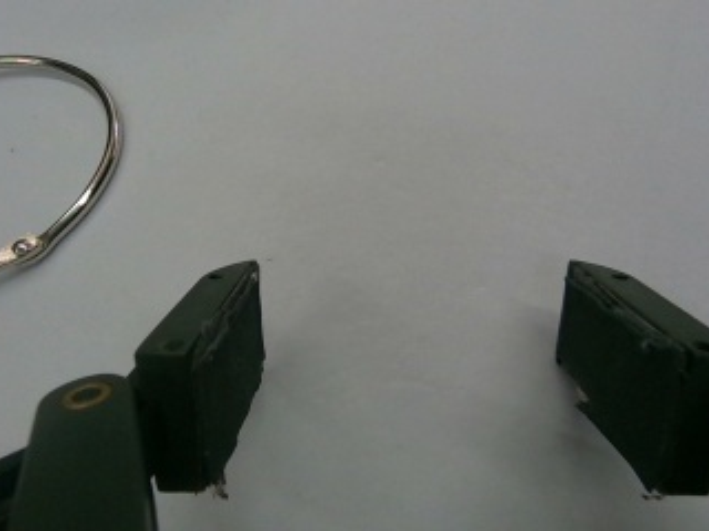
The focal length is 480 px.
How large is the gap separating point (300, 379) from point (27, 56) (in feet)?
0.481

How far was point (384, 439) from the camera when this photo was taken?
0.102 m

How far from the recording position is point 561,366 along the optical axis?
0.346 feet

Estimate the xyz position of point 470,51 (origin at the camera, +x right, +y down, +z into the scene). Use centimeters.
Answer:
(3.7, -6.8, 15.2)

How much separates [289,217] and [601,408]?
85 mm

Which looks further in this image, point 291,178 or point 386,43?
point 386,43

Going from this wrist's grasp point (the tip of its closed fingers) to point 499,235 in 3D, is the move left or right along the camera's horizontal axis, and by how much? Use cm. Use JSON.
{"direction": "right", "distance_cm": 2.5}

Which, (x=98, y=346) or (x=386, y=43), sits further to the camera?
(x=386, y=43)

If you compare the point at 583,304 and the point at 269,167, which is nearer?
the point at 583,304

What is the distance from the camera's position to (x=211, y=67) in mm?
158

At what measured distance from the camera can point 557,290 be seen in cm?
11.4

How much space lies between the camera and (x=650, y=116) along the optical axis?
13.6 cm

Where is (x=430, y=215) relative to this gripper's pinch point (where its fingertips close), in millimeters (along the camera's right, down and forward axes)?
(8, -20, 14)

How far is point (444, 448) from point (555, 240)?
0.058 meters

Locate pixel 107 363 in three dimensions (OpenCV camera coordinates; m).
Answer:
(-0.058, 0.023, 0.114)

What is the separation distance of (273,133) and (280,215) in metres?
0.029

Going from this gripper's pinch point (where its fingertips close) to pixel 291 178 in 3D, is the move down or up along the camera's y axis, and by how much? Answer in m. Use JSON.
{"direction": "up", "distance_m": 0.031}

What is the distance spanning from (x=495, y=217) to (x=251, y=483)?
0.280ft

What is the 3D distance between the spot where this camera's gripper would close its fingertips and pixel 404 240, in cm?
1.7

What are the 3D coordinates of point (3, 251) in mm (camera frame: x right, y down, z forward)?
(-90, -4, 125)

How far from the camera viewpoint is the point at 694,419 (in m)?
0.064

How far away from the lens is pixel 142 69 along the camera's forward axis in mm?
160

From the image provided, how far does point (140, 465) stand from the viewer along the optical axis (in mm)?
50

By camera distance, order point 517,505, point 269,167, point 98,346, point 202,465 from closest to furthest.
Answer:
point 202,465
point 517,505
point 98,346
point 269,167

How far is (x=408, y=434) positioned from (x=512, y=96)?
103 mm

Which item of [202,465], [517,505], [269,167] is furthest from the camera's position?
[269,167]

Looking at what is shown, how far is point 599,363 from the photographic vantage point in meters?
0.080
